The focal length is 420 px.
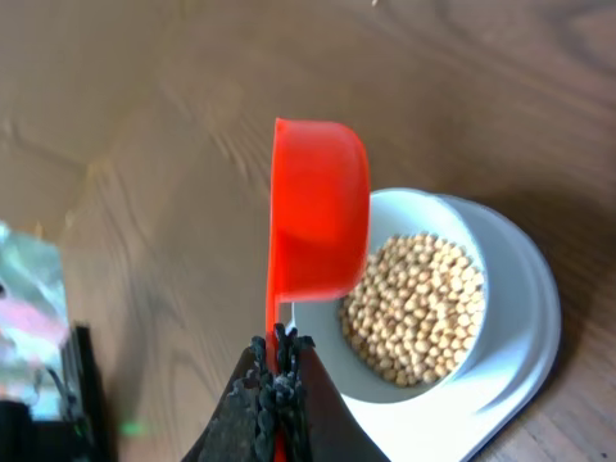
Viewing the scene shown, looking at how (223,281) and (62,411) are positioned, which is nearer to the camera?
(223,281)

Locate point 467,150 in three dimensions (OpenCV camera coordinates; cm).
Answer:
(11.6, -5.9, 31.8)

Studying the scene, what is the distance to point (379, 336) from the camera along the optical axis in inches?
10.20

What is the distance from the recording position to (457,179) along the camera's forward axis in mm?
316

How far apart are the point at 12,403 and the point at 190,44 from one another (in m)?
0.625

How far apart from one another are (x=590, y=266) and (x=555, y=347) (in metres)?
0.052

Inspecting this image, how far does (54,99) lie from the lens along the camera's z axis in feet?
2.508

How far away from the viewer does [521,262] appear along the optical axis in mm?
236

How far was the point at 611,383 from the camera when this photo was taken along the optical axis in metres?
0.227

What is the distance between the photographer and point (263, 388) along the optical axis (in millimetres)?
77

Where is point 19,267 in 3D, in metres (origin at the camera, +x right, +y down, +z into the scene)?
(-0.679, 0.086, 0.914)

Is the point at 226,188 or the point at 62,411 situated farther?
the point at 62,411

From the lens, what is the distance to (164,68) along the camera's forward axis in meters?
0.775

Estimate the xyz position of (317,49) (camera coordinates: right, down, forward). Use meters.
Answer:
(0.010, -0.206, 0.473)

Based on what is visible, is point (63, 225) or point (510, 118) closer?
point (510, 118)

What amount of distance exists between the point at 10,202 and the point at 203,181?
0.564m

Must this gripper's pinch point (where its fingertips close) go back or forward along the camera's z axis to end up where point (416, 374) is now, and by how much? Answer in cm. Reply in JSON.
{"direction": "forward", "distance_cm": 14.7}

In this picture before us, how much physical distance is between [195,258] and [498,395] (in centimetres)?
37.3

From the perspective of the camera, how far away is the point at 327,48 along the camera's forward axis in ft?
1.515

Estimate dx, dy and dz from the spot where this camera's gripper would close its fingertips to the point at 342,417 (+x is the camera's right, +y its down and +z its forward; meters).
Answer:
(0.015, -0.006, -0.031)

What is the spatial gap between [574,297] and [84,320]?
2.290 ft

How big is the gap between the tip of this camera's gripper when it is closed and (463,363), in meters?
0.129

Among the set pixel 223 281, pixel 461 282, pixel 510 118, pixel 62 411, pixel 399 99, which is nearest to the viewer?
pixel 461 282

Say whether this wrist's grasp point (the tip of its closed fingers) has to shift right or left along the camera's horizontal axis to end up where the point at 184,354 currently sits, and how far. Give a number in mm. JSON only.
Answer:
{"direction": "left", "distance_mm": 133}

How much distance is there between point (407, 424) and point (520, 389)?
6.9 cm

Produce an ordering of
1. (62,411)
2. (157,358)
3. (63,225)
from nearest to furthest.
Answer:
(157,358) → (62,411) → (63,225)

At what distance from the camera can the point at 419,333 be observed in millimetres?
244
